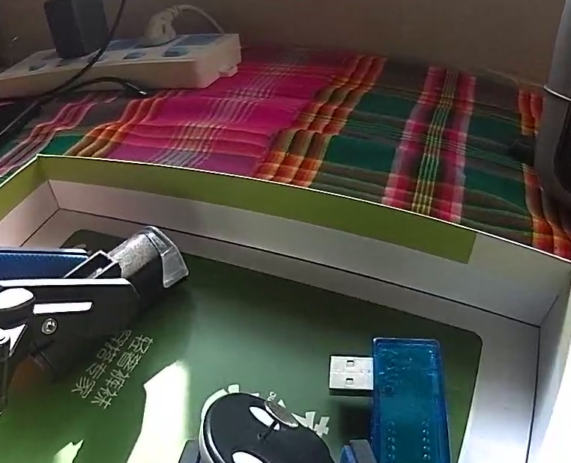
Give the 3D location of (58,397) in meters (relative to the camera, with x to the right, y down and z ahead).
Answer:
(-0.079, 0.054, 0.138)

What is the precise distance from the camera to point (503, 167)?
247mm

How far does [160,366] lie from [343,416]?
2.51 inches

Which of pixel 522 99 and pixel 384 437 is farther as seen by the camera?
pixel 522 99

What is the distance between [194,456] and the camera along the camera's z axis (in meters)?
0.096

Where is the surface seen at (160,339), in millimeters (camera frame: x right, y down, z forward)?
(-44, 37, 156)

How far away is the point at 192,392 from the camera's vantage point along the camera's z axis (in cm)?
13.9

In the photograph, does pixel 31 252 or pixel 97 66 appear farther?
pixel 97 66

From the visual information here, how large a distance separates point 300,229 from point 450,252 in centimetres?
5.5

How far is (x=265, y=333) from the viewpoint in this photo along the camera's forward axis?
0.512ft

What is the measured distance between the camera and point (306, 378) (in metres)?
0.142

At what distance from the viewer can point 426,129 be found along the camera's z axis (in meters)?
0.280

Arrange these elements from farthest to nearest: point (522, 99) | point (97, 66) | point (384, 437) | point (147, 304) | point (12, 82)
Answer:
point (12, 82) → point (97, 66) → point (522, 99) → point (147, 304) → point (384, 437)

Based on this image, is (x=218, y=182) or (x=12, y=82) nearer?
(x=218, y=182)

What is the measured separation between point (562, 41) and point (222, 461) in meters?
0.225

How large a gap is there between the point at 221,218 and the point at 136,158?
105mm

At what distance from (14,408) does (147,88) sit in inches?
10.98

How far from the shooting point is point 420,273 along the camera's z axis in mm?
161

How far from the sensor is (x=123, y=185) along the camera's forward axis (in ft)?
0.646

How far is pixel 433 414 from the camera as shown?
11.4 centimetres

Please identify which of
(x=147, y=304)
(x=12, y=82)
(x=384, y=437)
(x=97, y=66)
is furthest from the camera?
(x=12, y=82)

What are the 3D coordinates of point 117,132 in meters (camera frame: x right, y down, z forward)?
(-0.109, -0.070, 0.289)

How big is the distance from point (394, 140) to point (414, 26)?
0.522 ft
